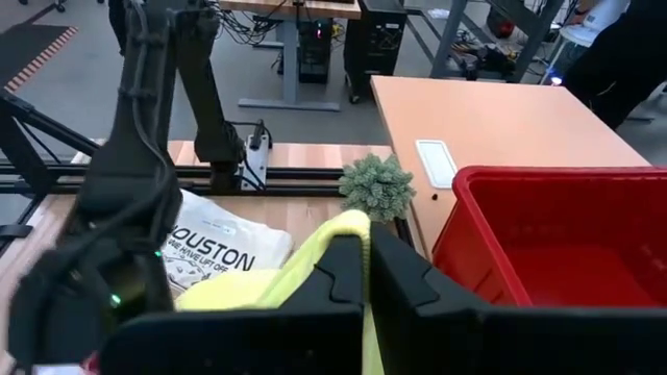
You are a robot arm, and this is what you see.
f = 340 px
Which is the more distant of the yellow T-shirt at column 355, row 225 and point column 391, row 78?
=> point column 391, row 78
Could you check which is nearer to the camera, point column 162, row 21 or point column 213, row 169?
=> point column 162, row 21
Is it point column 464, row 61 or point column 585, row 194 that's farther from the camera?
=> point column 464, row 61
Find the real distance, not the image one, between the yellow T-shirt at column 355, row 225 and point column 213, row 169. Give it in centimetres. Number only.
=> 64.9
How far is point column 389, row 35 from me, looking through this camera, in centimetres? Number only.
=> 210.5
